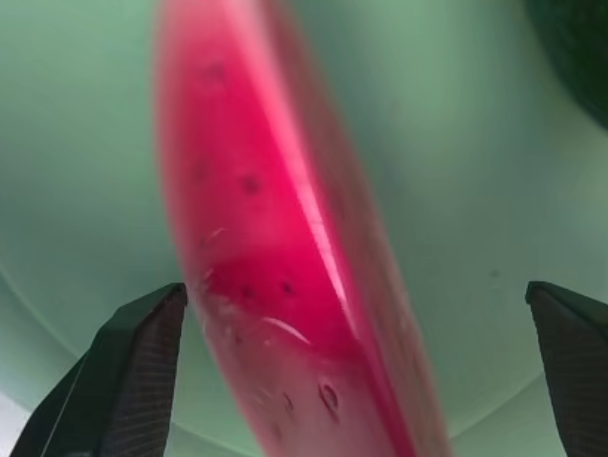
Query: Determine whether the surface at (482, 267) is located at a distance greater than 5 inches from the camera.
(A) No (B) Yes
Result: (B)
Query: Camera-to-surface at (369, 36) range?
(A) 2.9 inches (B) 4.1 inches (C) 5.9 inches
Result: (C)
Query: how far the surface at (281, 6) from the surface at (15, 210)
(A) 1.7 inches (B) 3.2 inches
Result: (B)
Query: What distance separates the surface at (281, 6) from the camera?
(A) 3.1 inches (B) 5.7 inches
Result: (B)
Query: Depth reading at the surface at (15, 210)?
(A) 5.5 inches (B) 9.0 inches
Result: (A)
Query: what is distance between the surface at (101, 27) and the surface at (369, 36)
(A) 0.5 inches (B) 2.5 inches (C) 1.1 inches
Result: (B)
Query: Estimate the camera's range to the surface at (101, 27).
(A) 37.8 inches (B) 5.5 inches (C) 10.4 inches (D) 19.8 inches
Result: (B)
